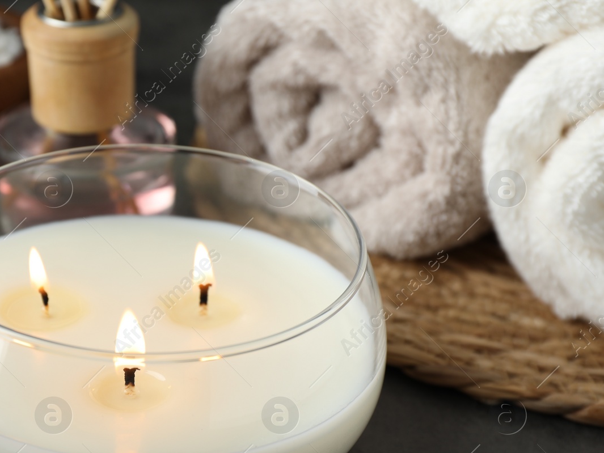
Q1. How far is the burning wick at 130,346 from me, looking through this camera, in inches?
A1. Depth: 17.8 in.

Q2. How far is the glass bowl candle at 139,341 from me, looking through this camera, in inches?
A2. Depth: 17.6 in.

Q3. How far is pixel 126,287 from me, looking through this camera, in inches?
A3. Depth: 20.2 in.

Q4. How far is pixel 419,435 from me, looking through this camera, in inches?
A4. Depth: 21.0 in.

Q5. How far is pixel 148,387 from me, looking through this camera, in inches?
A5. Depth: 17.5 in.

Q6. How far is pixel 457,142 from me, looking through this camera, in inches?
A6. Depth: 23.0 in.

